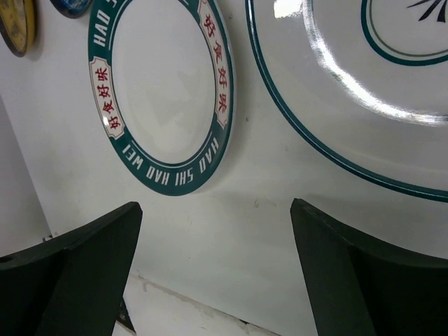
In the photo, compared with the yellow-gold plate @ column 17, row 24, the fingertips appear lower.
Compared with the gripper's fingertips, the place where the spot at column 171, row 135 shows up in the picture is higher.
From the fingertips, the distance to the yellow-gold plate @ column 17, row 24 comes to 447 mm.
